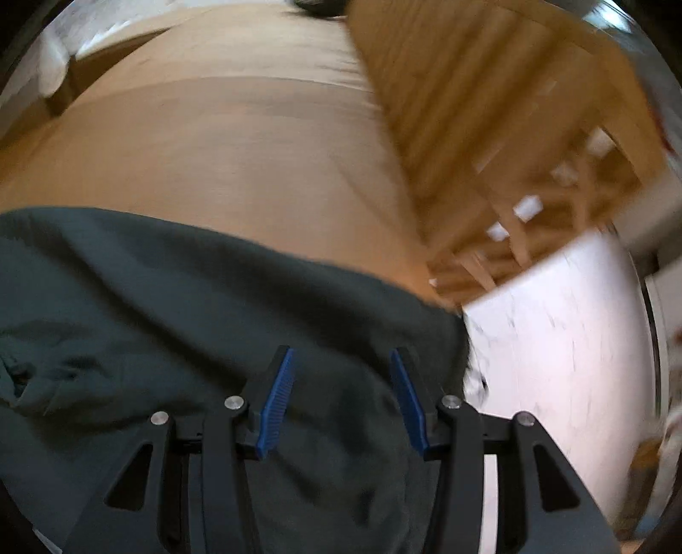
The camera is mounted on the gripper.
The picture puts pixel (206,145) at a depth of 26 centimetres.
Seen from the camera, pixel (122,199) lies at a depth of 21 centimetres.
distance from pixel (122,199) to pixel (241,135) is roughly 17 centimetres
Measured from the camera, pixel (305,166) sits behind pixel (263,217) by 4 centimetres.
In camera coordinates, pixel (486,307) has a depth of 91 centimetres.
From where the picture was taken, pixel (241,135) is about 28 centimetres away.
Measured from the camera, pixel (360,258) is 26 centimetres away.
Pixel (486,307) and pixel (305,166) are 91 centimetres apart.
